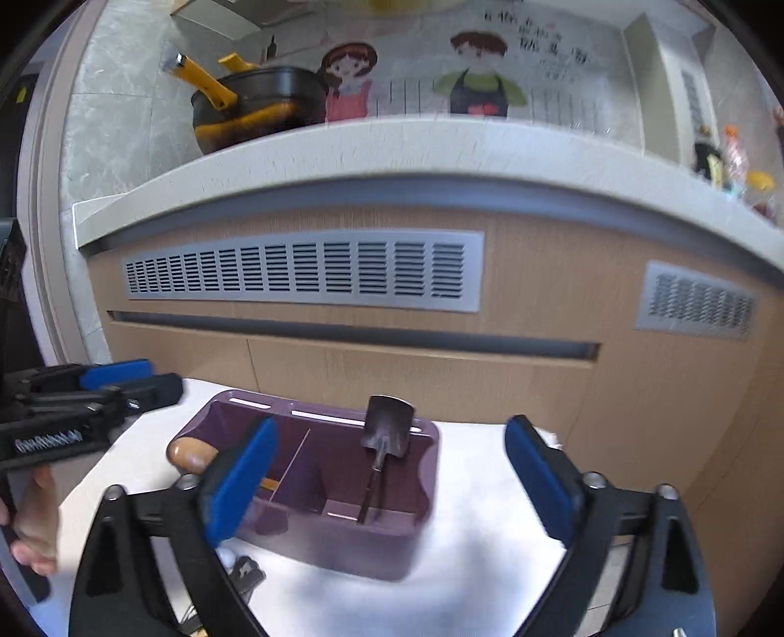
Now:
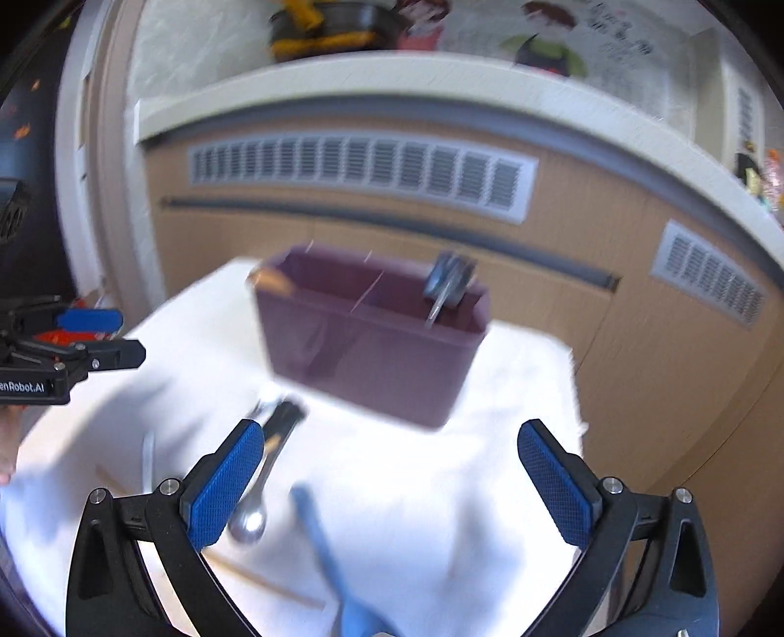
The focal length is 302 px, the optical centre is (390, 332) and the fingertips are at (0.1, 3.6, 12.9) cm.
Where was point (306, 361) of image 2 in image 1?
[252, 519]
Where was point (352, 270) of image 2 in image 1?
[279, 423]
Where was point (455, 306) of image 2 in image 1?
[402, 457]
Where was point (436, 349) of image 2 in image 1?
[380, 537]
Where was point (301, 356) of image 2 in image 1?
[246, 515]
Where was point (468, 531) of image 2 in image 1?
out of view
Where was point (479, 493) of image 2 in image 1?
out of view
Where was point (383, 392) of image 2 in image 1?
[335, 559]
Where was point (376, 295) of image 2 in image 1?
[307, 458]
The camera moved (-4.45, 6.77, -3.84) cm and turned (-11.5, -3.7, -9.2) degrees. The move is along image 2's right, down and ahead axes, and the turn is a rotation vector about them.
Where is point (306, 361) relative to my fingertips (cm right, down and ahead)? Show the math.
In image 1: (252, 519)
Lens distortion: too large to triangulate
Estimated depth ≈ 24.4 cm
Right of the camera ≈ -7.0 cm
Down from the camera ≈ 2.4 cm
Offset = (right, down, depth) - fingertips = (-7.0, 2.4, 24.4) - (0.1, 3.6, 12.9) = (-7.1, -1.2, 11.5) cm
Is that point where the fingertips would close? no
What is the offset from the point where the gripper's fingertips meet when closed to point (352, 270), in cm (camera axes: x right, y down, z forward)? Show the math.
In image 1: (279, 423)
Lens distortion: too large to triangulate
Estimated depth ≈ 26.8 cm
Right of the camera ≈ -3.5 cm
Down from the camera ≈ -5.7 cm
Offset = (right, down, depth) - fingertips = (-3.5, -5.7, 26.8) - (0.1, 3.6, 12.9) = (-3.6, -9.3, 13.9) cm
Is that point where the fingertips would close? no
